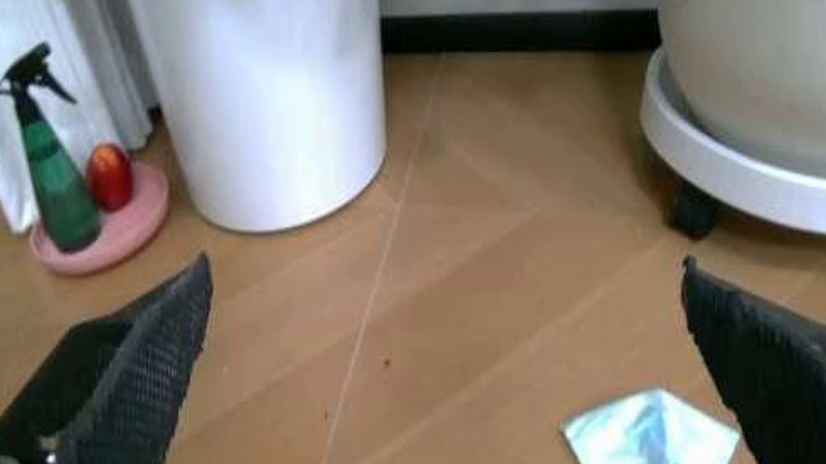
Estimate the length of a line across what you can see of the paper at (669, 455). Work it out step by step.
Actual span ~ 14.1 cm
Opposite edges: (575, 451), (729, 458)
Apparent span = sqrt((729 - 575)**2 + (458 - 451)**2) = 154 px
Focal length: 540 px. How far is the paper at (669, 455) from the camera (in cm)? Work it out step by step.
Depth = focal length * actual span / apparent span = 540 * 14.1 / 154 = 49.4 cm
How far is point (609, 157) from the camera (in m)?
0.852
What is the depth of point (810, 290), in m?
0.635
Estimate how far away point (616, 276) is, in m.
0.687
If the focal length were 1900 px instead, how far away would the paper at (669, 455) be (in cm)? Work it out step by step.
Depth = focal length * actual span / apparent span = 1900 * 14.1 / 154 = 174.0 cm
